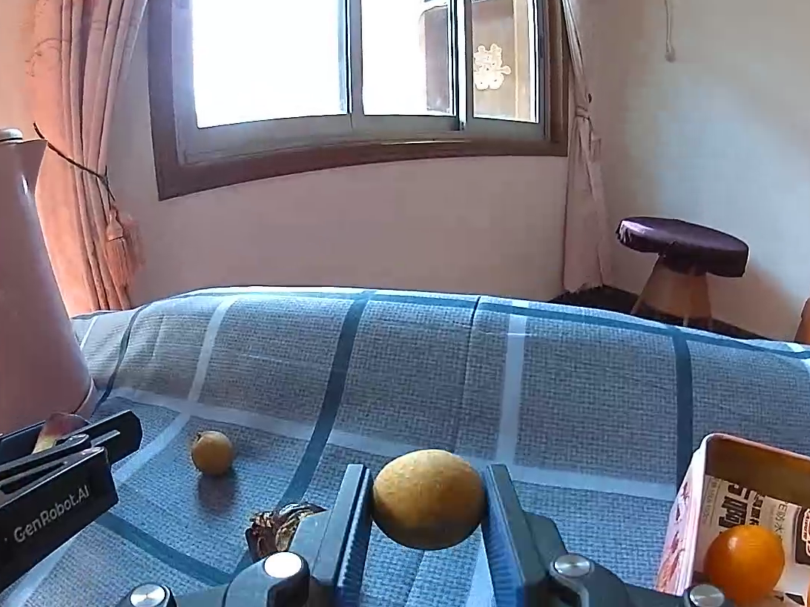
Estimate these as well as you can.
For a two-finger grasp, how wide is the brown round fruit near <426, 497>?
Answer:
About 1.1 inches
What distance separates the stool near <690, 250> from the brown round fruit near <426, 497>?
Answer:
About 72.7 inches
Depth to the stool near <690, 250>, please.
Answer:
About 60.5 inches
